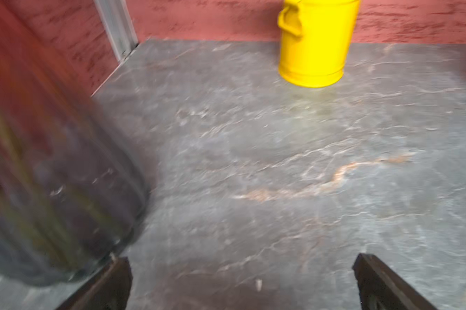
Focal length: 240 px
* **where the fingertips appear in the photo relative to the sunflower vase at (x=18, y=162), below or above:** below
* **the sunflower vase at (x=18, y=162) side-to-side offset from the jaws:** 11 centimeters to the left
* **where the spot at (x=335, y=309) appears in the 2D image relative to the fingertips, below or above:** below
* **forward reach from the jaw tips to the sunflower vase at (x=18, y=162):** 3 centimeters
